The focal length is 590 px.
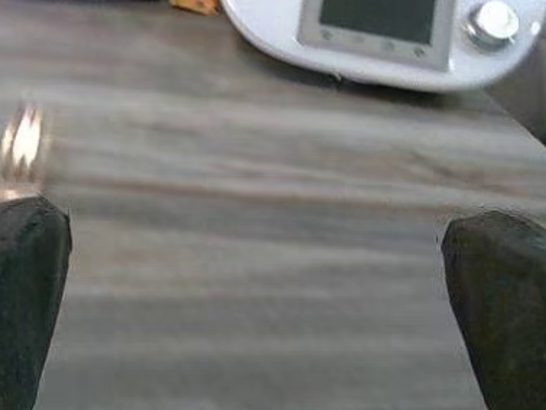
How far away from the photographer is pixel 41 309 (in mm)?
83

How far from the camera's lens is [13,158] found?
0.280m

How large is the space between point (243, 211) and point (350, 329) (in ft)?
0.277

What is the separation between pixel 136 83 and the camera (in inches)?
15.91

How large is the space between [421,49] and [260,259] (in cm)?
28.6

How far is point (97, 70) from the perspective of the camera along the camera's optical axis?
1.347 feet

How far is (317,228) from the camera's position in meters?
0.291

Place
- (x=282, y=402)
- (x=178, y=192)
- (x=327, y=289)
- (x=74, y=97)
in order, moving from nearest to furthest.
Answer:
(x=282, y=402) < (x=327, y=289) < (x=178, y=192) < (x=74, y=97)

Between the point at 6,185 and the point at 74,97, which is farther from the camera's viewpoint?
the point at 74,97

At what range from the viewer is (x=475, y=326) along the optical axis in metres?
0.095

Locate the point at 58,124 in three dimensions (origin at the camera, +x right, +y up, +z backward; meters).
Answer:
(-0.123, 0.046, -0.324)

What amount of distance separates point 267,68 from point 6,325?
0.444 metres

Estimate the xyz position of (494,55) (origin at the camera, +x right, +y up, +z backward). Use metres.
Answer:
(0.174, 0.119, -0.481)

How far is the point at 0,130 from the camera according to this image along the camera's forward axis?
30.3 centimetres

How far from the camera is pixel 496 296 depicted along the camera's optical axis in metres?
0.089

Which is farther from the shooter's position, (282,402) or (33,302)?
(282,402)

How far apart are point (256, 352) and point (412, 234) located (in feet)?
0.421

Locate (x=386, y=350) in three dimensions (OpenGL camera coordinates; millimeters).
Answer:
(42, -55, -227)

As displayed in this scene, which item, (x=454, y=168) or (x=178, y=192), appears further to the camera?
(x=454, y=168)

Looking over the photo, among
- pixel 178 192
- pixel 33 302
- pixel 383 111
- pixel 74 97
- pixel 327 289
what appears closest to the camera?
pixel 33 302

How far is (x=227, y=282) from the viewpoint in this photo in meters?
0.240
